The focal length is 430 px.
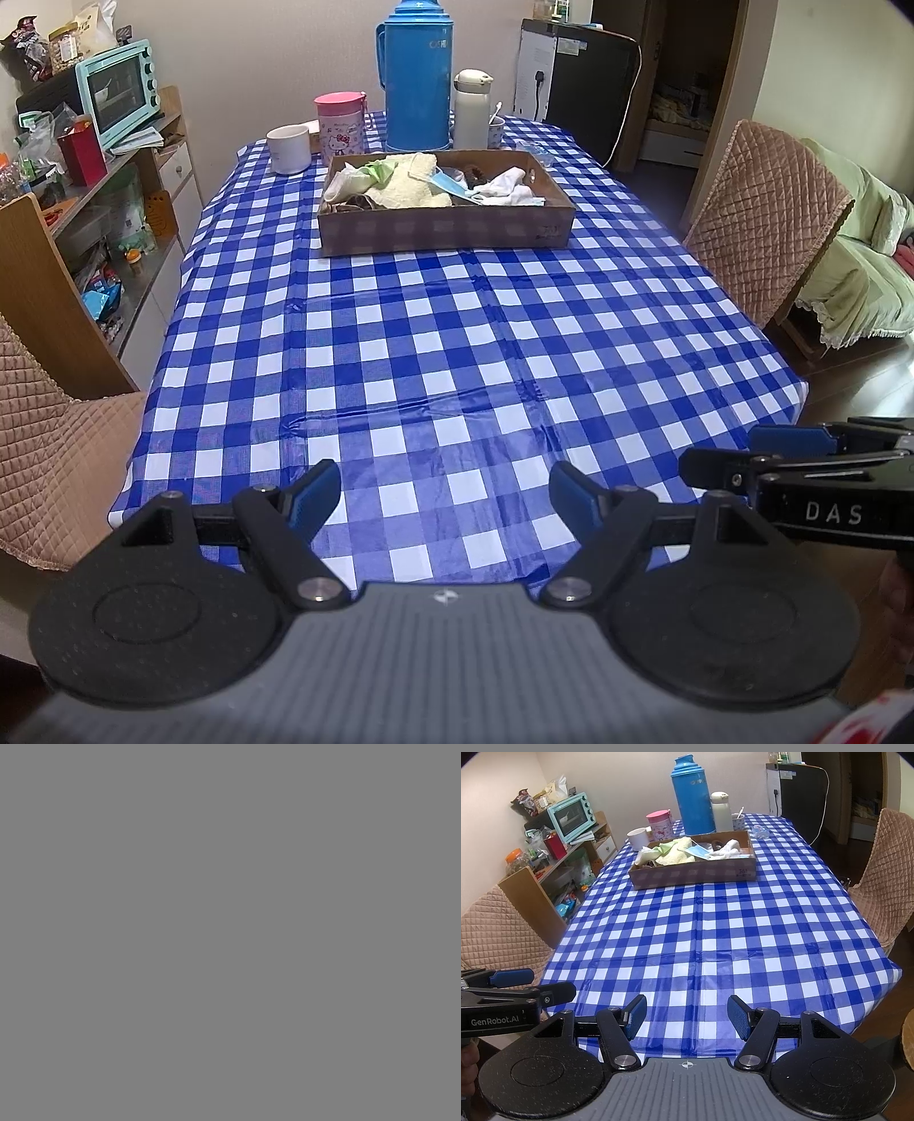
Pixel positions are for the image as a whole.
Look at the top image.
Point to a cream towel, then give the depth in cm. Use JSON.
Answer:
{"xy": [409, 187], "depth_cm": 55.8}

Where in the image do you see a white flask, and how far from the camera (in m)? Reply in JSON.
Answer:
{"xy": [473, 110], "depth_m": 0.683}

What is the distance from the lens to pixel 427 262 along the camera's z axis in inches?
20.95

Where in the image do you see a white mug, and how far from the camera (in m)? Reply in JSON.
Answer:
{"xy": [288, 150], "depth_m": 0.682}

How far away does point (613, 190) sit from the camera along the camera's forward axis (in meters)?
0.74

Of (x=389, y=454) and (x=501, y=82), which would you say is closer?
(x=389, y=454)

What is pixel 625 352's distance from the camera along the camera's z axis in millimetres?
441

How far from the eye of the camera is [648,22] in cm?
189.1

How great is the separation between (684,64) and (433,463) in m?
3.96

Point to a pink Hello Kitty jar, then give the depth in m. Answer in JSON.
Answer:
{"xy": [340, 129], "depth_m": 0.688}

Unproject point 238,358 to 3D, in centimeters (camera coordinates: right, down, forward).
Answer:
(-21.7, -0.4, 41.2)

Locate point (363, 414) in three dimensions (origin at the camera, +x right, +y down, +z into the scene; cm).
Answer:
(-7.2, 4.7, 37.4)

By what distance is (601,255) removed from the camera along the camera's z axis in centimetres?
57.1

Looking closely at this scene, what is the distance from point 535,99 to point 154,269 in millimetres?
1304

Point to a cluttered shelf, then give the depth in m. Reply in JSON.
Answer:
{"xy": [112, 169], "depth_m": 0.746}

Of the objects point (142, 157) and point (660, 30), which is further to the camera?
point (660, 30)

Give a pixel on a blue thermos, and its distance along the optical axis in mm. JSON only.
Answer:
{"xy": [415, 74], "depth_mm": 631}

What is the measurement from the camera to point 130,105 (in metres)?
0.88

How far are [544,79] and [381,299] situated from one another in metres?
1.07

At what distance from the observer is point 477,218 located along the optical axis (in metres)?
0.52

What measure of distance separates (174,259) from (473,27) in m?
1.27

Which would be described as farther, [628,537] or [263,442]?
[263,442]

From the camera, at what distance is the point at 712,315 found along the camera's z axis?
50.1 centimetres
